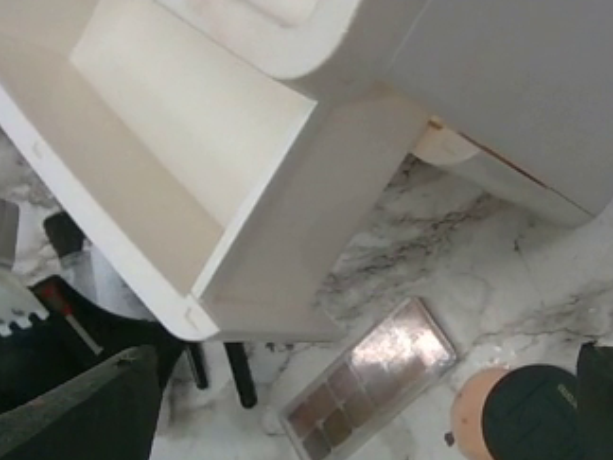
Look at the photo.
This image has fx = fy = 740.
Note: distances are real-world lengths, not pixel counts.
(1) Let me check the distance from the point at column 89, row 53 to the point at column 97, row 6.
Solution: The point at column 89, row 53 and the point at column 97, row 6 are 2.7 cm apart.
(2) Need depth of the point at column 14, row 366 from the camera.
Solution: The camera's distance to the point at column 14, row 366 comes out to 41.6 cm.
(3) If I'm looking through this camera, how far away is the point at column 137, row 16?
Solution: The distance from the camera to the point at column 137, row 16 is 41.4 cm.
